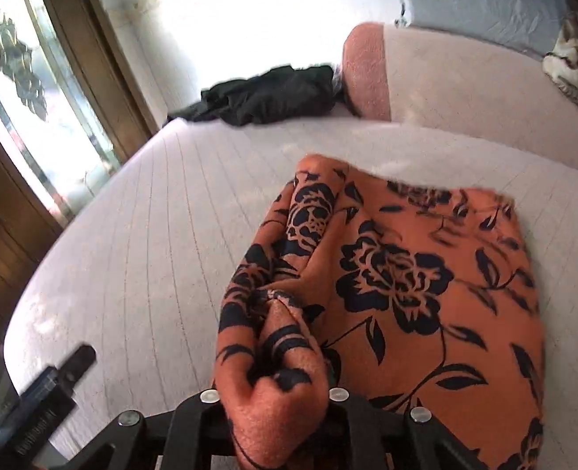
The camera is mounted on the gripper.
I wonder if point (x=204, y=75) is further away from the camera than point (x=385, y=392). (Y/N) Y
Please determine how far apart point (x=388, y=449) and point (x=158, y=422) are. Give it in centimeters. 7.3 centimetres
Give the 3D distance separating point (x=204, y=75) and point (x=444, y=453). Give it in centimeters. 113.1 centimetres
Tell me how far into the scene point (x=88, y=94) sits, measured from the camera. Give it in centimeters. 68.8 centimetres
